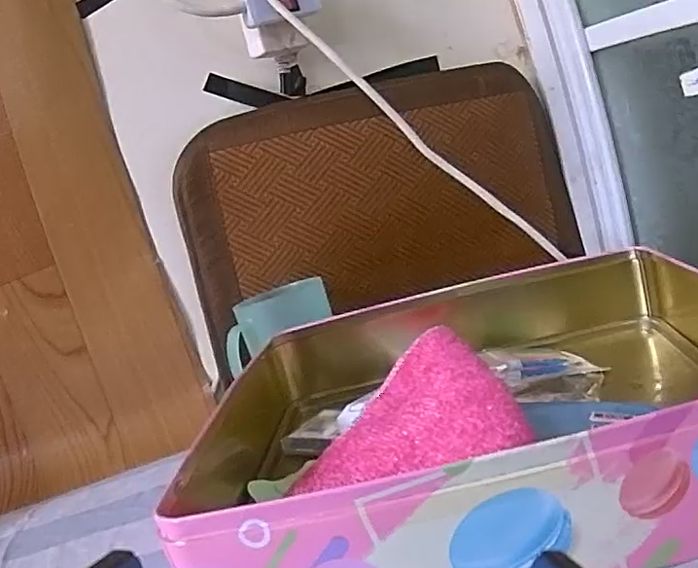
nearer the camera, the spot at pixel <344, 18> or the spot at pixel <583, 381> - the spot at pixel <583, 381>
lens-to-hot-pink cloth seen at <427, 424> distance - 0.341 meters
the mug seen at <286, 317> distance from lens - 0.553 meters
deeper of the pink tin seen at <505, 536> and the spot at pixel <340, 117> - the spot at pixel <340, 117>
